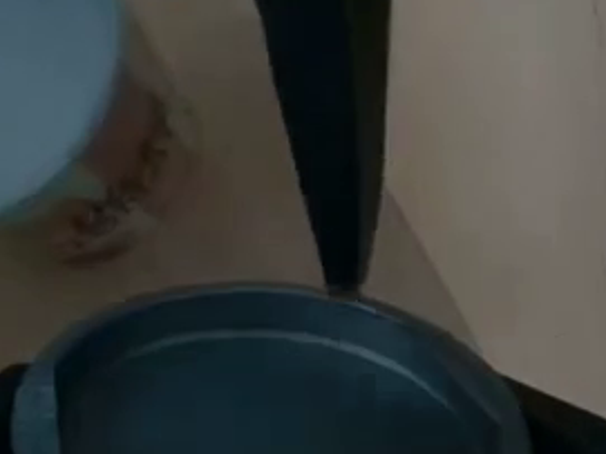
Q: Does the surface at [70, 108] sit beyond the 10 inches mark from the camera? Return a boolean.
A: false
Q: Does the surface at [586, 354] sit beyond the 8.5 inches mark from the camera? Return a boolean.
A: true
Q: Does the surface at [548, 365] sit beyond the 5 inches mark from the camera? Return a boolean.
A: true
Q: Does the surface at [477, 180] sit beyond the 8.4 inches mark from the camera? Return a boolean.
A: true
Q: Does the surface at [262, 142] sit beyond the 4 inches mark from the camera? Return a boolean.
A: true
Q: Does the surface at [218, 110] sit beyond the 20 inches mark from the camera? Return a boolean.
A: false
